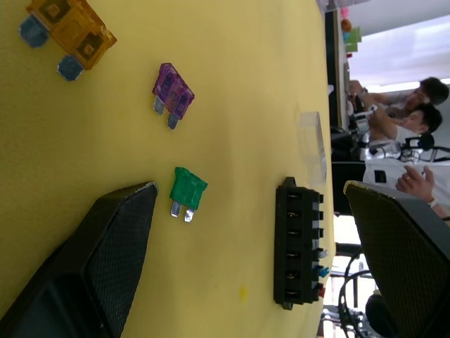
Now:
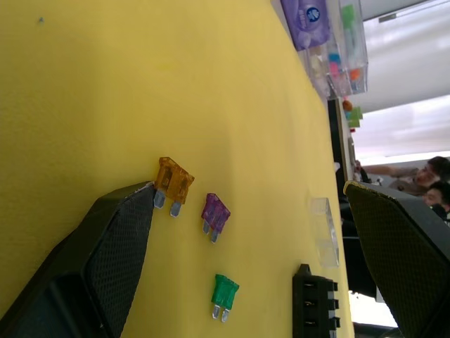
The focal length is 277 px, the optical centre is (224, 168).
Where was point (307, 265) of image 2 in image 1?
[293, 178]
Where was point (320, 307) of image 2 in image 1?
[304, 218]
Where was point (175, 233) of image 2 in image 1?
[106, 102]
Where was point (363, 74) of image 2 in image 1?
out of view
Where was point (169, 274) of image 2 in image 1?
[98, 154]
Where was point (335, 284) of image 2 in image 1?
[321, 196]
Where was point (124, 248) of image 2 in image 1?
on the gripper
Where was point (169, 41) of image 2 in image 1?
out of view
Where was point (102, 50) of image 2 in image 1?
out of view
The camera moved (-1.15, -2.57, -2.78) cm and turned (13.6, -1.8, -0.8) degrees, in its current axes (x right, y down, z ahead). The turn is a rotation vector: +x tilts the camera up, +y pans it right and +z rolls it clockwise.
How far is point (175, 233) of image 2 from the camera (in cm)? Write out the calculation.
Same point in image 1: (106, 102)
Lens distortion: small
With the camera's turn undone = (106, 102) rotated by (-13.6, 1.8, 0.8) degrees = (120, 168)
Parallax in y = 168 - 233 = -65 px
Pixels from centre = 168 - 168 = 0 px
Depth = (focal length × move down - pixels from centre × move ahead) / parallax = (277 × (-2.57) - 0 × (-2.78)) / (-65) = (-711.89 - 0) / (-65) = -711.89 / (-65) = 11.0 cm
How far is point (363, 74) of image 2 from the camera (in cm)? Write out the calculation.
Same point in image 1: out of view, so can't triangulate
Depth ≈ 60.8 cm
